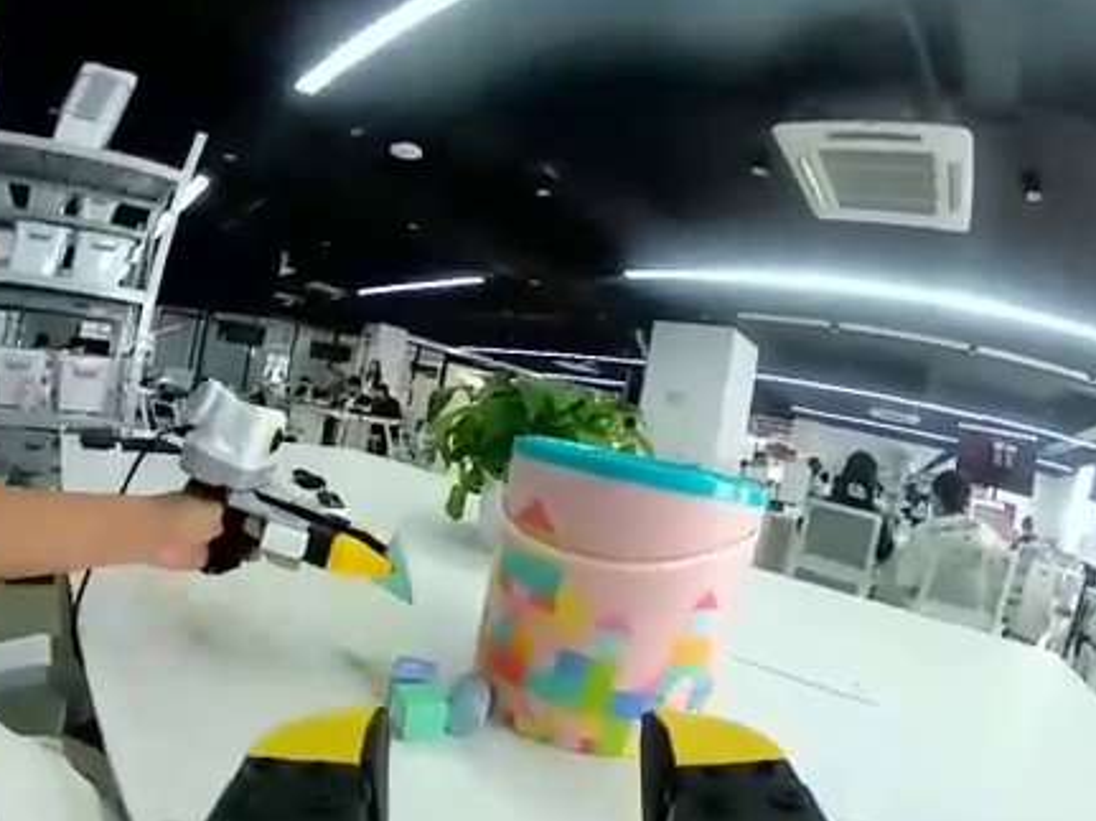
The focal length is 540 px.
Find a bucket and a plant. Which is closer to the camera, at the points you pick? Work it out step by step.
Bucket: pixel (624, 550), depth ~ 31.3 cm
Plant: pixel (479, 425), depth ~ 78.8 cm
Comparison: 31.3 < 78.8
Closer to the camera: bucket
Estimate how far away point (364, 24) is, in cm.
169.0
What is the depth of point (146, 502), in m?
0.35
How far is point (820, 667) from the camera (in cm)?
52.6
